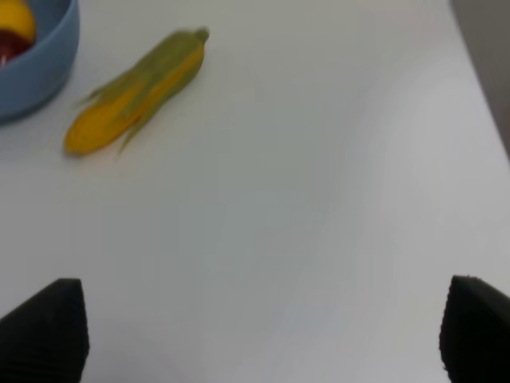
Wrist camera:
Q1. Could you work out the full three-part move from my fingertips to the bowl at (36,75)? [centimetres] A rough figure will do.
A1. left: 20 cm, then up: 0 cm, then forward: 35 cm

